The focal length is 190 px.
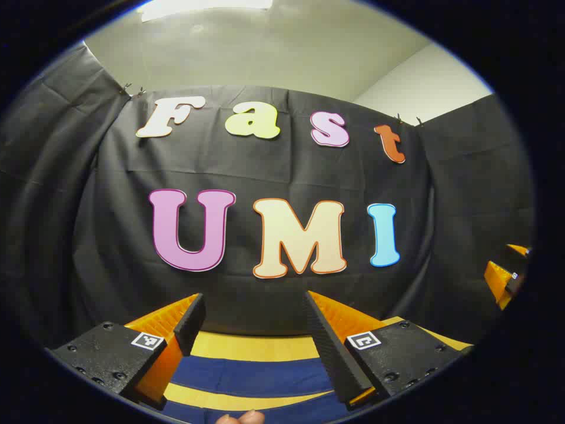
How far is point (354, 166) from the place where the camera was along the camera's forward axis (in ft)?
2.27

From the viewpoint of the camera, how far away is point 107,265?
0.47 metres

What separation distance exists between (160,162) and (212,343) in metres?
0.79

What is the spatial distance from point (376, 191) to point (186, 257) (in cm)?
77.3

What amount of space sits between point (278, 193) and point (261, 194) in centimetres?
5.7

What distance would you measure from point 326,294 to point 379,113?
995 millimetres

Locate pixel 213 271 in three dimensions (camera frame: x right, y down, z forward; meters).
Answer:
(-0.222, 0.226, 0.563)

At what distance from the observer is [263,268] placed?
0.58 metres

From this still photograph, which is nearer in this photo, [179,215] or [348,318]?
[348,318]

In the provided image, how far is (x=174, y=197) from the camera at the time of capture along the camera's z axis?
0.56 metres

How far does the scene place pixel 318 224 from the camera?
630mm

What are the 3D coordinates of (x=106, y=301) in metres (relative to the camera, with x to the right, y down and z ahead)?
(-0.731, 0.441, 0.443)

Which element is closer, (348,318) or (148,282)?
(348,318)

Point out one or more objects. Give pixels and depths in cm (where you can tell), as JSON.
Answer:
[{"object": "jeans", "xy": [248, 378]}, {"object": "bench", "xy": [255, 347], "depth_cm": 51.7}, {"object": "black cloth wall", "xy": [255, 171], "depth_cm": 61.4}]

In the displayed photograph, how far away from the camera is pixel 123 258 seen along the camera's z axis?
50.0 cm

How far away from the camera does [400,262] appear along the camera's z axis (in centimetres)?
63.0

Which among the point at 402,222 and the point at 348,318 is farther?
the point at 402,222

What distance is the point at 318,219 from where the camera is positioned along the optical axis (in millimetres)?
631
